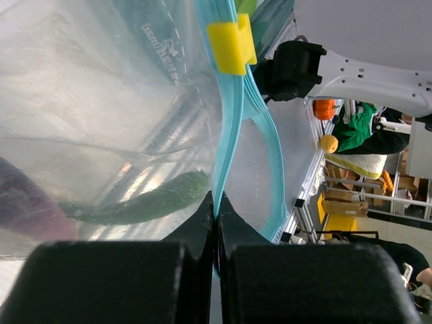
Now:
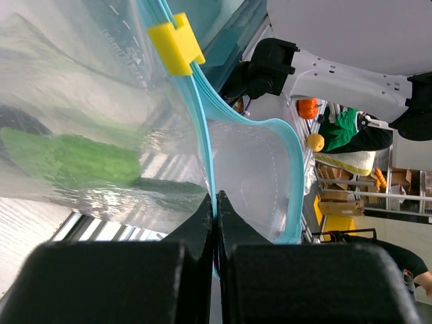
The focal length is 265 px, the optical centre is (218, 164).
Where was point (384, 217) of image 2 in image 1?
[387, 220]
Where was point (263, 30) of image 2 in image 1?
[286, 26]
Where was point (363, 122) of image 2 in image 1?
[378, 126]
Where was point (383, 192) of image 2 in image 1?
[389, 195]
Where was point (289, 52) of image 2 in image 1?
[314, 55]
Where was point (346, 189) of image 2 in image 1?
[351, 189]
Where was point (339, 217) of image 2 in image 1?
[342, 217]
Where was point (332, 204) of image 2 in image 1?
[336, 204]
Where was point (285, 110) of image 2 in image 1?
[302, 110]
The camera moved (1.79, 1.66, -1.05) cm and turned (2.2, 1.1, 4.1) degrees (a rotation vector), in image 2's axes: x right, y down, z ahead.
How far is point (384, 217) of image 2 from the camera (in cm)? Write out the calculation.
In image 1: (387, 220)
Lens distortion: small
Without the rotation = (387, 220) rotated by (-2.2, -1.1, -4.1) degrees = (385, 218)
Parallax in x = 385 - 384 = 1 px, too small to triangulate
Depth by eye ~ 416.7 cm
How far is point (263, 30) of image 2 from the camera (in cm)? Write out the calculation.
In image 1: (286, 26)
Lens distortion: small
Without the rotation = (286, 26) rotated by (-2.2, -1.1, -4.1) degrees = (270, 35)
Parallax in x = 270 - 263 = 7 px, too small to triangulate
Depth by eye ~ 67.6 cm
